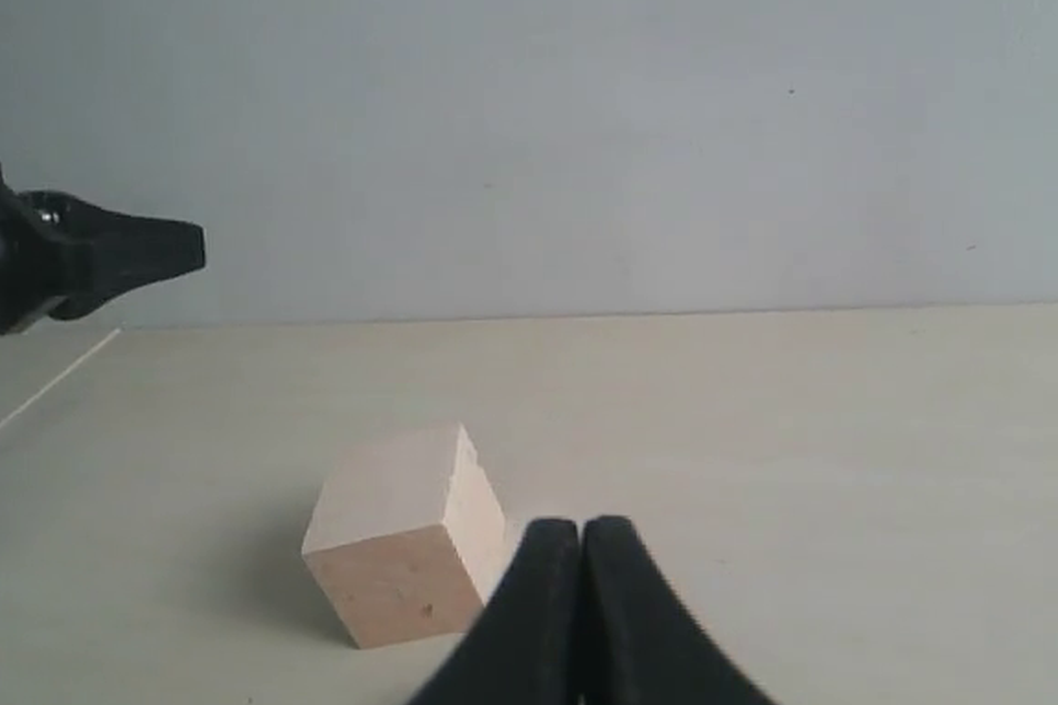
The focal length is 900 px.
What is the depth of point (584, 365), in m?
0.682
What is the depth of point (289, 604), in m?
0.557
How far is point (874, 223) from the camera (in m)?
0.606
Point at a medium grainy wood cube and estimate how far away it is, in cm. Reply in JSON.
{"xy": [402, 547], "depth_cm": 45.8}
